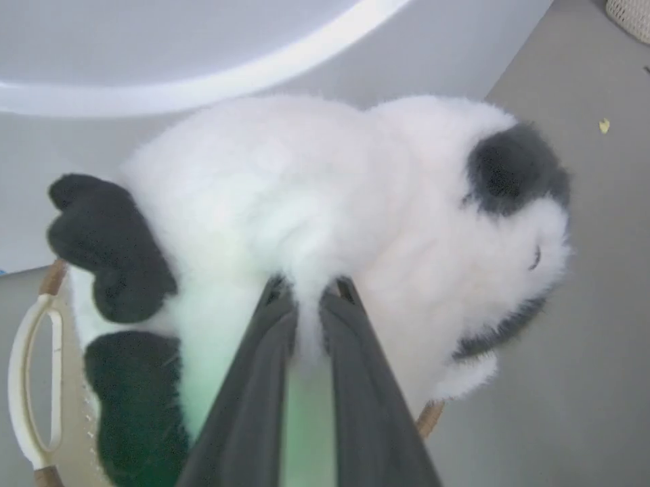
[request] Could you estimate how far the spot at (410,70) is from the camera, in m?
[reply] About 0.259 m.
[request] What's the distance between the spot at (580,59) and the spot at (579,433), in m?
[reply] About 0.841 m.
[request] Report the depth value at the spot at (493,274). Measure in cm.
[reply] About 12.6 cm.
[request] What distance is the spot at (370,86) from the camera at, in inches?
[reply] About 10.4 in.
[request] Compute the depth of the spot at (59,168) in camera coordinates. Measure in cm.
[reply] About 25.4 cm.
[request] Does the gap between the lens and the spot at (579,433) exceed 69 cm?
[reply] No.
